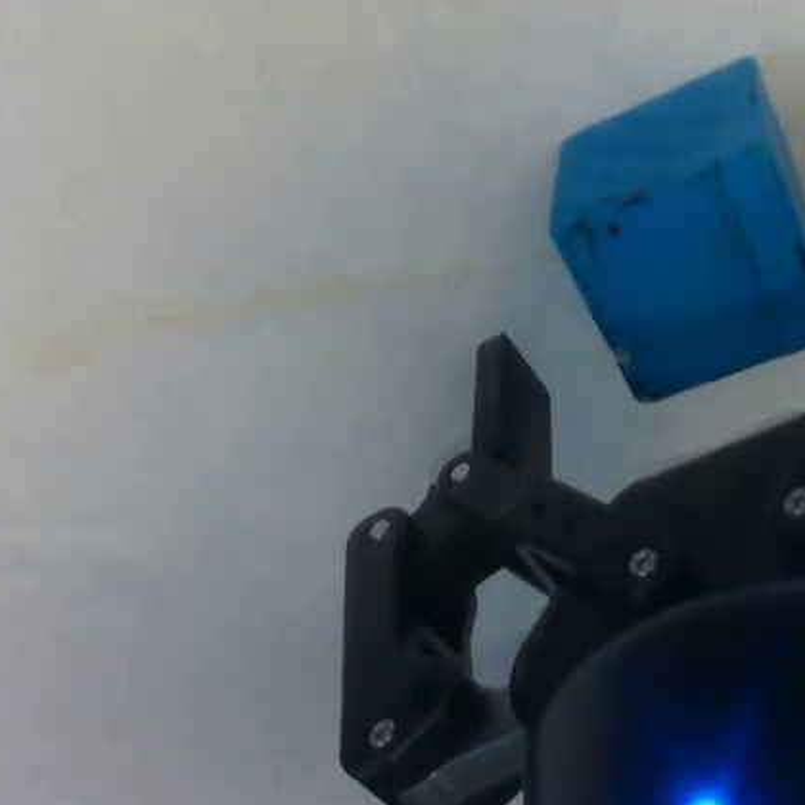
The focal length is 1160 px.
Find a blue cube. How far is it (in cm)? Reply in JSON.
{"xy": [687, 238], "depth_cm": 24.2}
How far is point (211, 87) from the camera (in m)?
0.283
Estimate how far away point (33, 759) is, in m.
0.436
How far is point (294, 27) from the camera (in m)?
0.274
